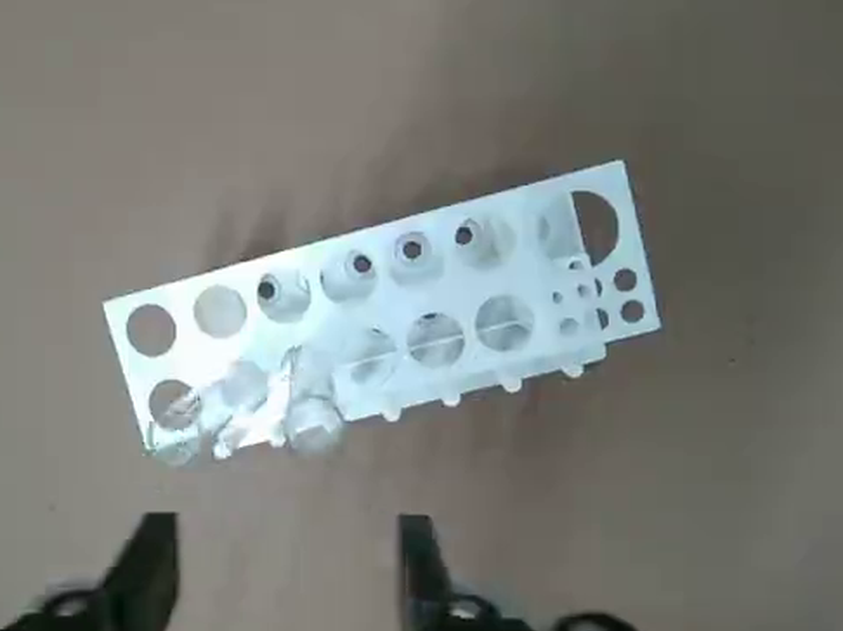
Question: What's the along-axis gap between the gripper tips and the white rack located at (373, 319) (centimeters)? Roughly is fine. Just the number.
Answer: 13

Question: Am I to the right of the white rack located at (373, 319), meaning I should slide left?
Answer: No.

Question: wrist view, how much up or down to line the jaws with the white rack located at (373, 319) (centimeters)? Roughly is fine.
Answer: 4 up

